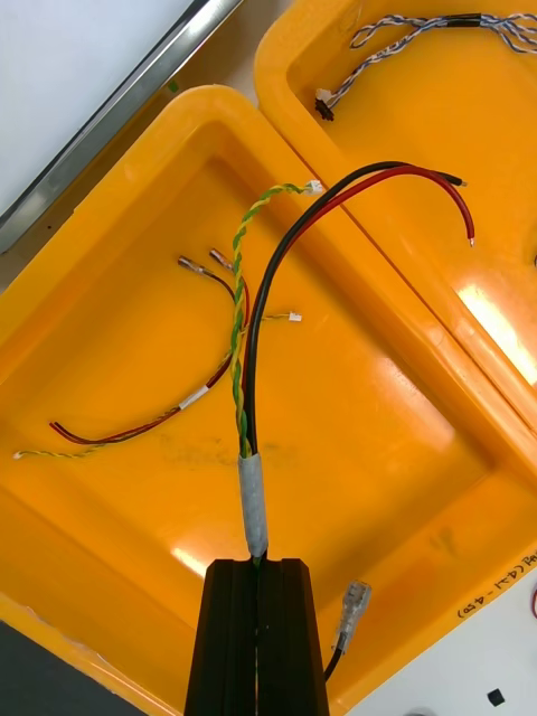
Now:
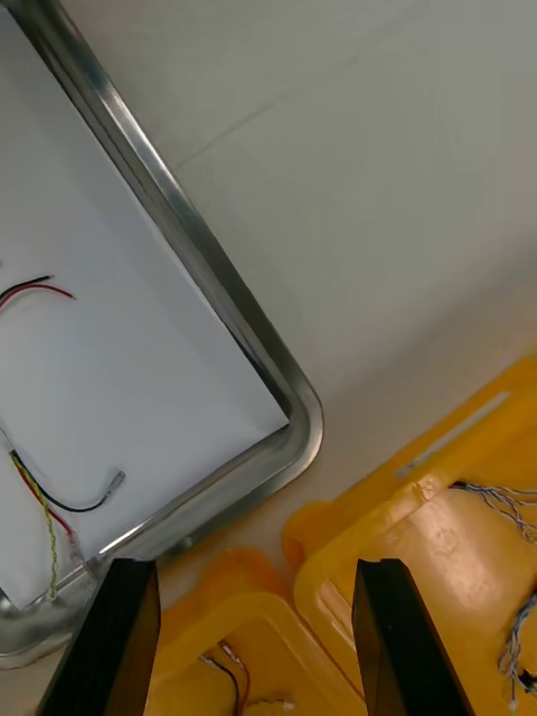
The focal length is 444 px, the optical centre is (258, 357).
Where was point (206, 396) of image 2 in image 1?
out of view
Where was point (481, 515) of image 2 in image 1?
[506, 71]
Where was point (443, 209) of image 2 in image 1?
out of view
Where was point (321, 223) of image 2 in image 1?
out of view
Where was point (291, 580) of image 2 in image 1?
hidden
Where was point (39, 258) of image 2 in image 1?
out of view
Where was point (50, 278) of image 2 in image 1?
out of view
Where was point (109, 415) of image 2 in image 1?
out of view
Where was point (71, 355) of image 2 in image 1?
out of view
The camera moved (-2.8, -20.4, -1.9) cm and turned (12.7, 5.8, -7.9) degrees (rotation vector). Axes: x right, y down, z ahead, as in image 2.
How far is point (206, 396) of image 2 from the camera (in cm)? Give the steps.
Match in image 1: out of view, so can't triangulate
Depth ≈ 28.7 cm
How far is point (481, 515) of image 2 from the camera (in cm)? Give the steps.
Match in image 1: (506, 71)
Lens distortion: small
Without the rotation = (506, 71) rotated by (-12.7, -5.8, 7.9) degrees = (455, 232)
Disparity in y = 232 − 515 = -283 px
Pixels from centre = 232 − 357 = -125 px
Depth = (focal length × move down − pixels from centre × move ahead) / disparity = (444 × (-20.4) − (-125) × (-1.9)) / (-283) = (-9057.6 − 237.5) / (-283) = -9295.1 / (-283) = 32.8 cm
